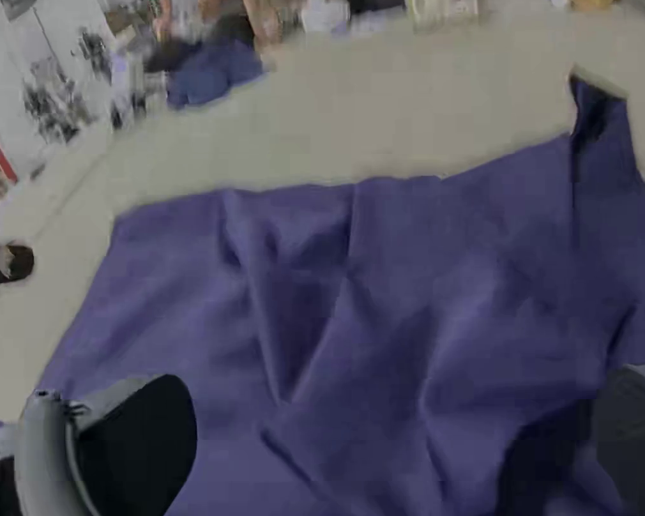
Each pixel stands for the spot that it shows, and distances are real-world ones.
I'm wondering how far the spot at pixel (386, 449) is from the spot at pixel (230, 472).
103 mm
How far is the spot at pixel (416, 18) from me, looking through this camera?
612 mm
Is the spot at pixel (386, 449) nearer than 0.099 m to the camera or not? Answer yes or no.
No
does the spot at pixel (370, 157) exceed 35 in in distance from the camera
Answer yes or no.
No
